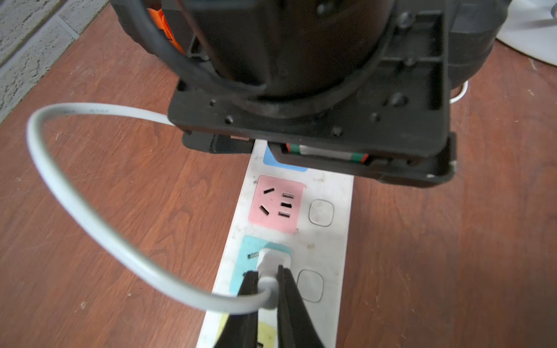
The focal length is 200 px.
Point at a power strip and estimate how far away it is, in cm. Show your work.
Pixel: (314, 242)
Opposite edges: (231, 225), (345, 258)
Apparent size = √((345 - 231)² + (258 - 225)²) = 119 px
Real size ≈ 7.7 cm
Depth = focal length × real size / apparent size = 200 × 7.7 / 119 = 12.9 cm
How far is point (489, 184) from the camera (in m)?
0.14
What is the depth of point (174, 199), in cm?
18.9
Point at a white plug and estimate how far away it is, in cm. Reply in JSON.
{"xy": [265, 265], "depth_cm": 9.5}
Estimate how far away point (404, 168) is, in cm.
6.9
